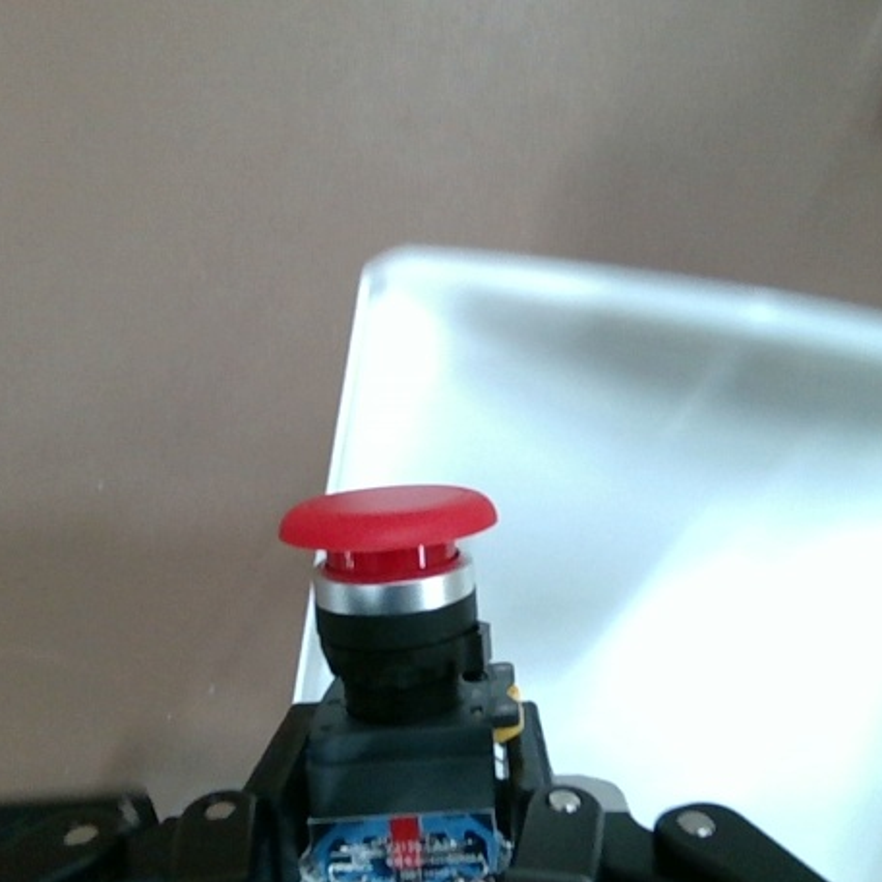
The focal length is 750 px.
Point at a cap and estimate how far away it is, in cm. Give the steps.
Pixel: (387, 521)
Edge pixels: (279, 534), (470, 534)
Span in pixels = 470 - 279 = 191 px
Physical span ≈ 3.4 cm
Depth = focal length * physical span / span in pixels = 750 * 3.4 / 191 = 13.4 cm
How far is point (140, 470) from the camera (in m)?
0.337
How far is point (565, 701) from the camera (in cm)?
31.6
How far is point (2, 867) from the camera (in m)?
0.101
